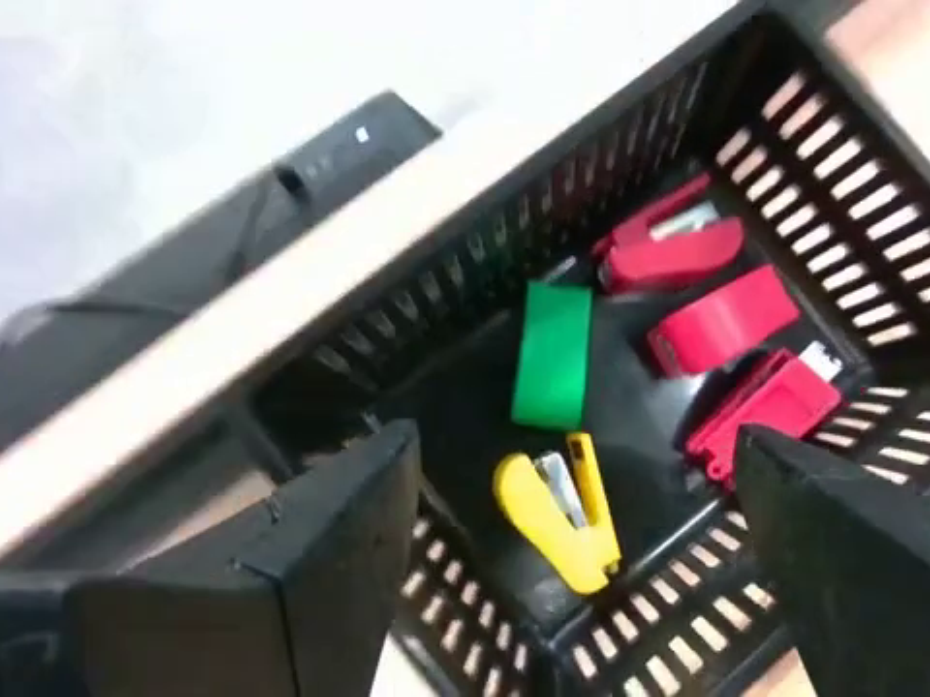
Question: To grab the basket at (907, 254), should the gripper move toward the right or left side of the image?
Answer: Right

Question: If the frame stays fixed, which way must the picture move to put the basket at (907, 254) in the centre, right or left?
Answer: Left

